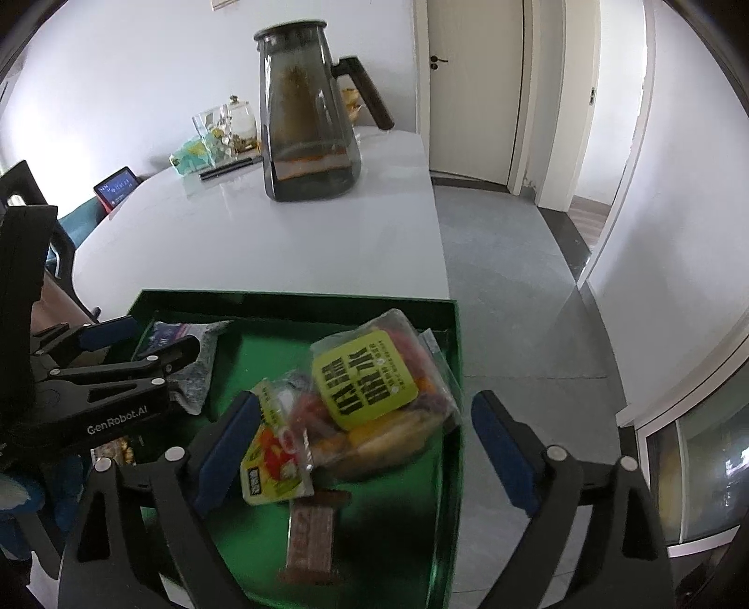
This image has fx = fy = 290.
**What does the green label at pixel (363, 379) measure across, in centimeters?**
4.0 centimeters

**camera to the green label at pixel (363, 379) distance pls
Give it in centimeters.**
12.7 centimeters

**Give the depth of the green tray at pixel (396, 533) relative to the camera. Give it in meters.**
0.129 meters

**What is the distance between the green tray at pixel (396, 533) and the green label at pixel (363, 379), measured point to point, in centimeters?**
9.9 centimeters

